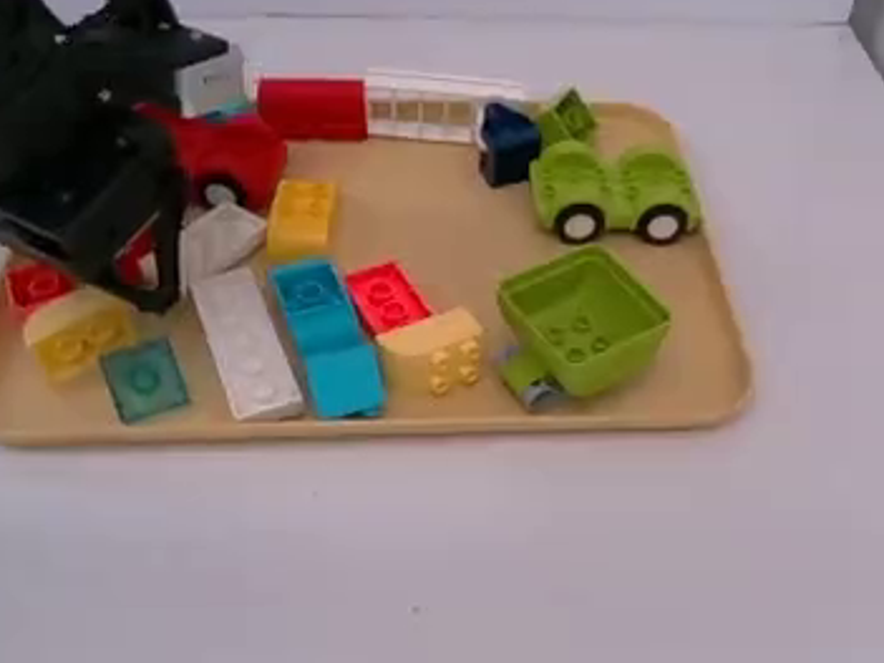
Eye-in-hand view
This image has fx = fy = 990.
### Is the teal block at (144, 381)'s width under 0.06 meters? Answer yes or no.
Yes.

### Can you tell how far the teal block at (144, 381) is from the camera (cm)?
46.3 centimeters.

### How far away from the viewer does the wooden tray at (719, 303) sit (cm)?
Close to 54.2 centimeters.

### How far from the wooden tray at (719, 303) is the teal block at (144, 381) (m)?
About 0.298 meters apart.

